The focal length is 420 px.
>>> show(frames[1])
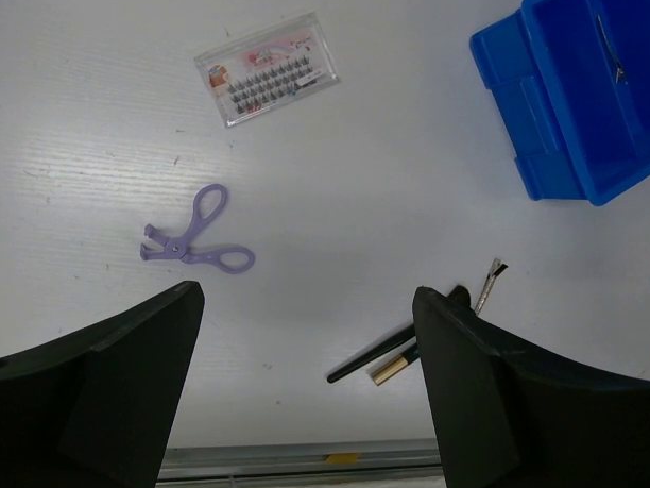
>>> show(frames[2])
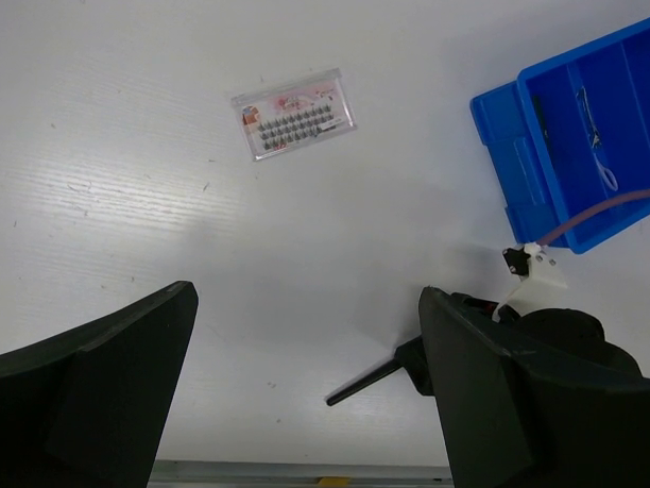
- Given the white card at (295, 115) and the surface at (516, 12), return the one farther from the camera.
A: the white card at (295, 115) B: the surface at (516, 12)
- B: the surface at (516, 12)
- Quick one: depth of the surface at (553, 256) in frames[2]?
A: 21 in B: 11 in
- A: 21 in
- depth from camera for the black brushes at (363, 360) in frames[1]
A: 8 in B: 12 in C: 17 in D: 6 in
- C: 17 in
